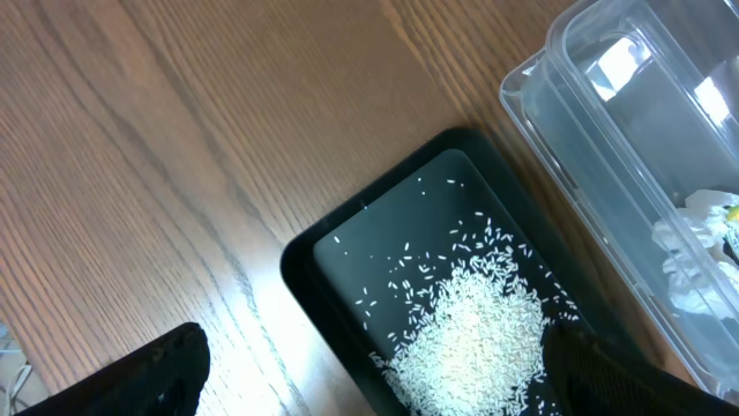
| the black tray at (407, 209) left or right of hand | Right. |
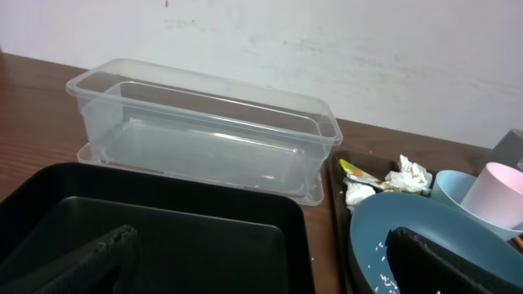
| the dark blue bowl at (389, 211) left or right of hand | Right. |
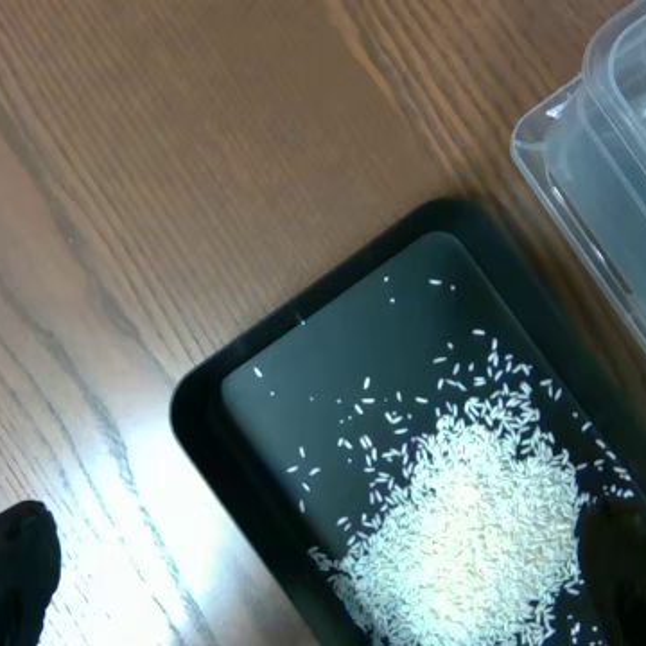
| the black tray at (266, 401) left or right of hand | Left. |
